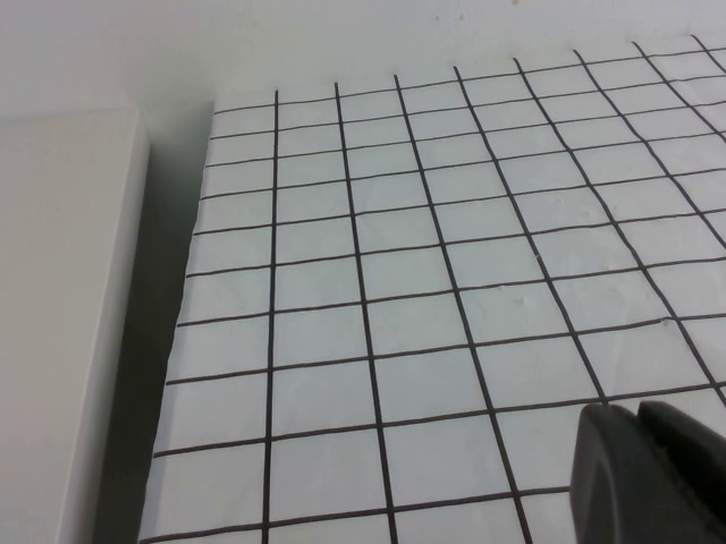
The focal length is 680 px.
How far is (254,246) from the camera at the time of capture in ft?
1.377

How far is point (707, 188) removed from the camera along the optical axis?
41.9 cm

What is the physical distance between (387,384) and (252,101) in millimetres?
329

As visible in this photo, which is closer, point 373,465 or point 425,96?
point 373,465

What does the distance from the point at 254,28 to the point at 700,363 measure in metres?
0.402

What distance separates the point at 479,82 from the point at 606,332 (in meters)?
0.287

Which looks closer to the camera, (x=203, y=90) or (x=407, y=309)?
(x=407, y=309)

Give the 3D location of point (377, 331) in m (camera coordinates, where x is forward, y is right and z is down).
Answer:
(0.355, 0.010, 0.026)

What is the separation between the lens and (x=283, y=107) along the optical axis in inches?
21.97

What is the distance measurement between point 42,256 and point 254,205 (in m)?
0.135

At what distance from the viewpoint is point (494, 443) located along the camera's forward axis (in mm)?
297

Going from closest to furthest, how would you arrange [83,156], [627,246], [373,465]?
[373,465]
[627,246]
[83,156]

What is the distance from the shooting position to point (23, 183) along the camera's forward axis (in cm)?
50.2

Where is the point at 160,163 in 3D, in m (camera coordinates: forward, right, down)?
(0.610, -0.176, -0.104)

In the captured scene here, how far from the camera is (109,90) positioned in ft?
1.849

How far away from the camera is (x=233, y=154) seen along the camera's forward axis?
1.664 feet

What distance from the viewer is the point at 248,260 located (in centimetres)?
41.0

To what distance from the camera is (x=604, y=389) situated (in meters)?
0.314

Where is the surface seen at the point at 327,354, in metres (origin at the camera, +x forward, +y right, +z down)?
(0.346, -0.016, 0.037)

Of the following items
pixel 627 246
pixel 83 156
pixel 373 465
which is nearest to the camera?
pixel 373 465

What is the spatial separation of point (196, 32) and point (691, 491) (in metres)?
0.532

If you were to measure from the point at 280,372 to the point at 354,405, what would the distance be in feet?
0.142
